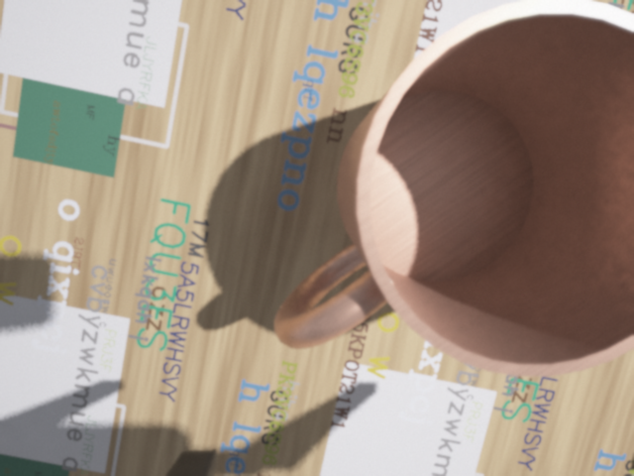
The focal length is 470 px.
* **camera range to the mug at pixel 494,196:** 19.8 centimeters
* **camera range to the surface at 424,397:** 21.4 centimeters
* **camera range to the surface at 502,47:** 12.8 centimeters
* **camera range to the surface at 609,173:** 14.6 centimeters
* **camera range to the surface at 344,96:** 19.7 centimeters
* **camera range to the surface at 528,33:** 11.6 centimeters
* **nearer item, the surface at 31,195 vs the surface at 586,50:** the surface at 586,50
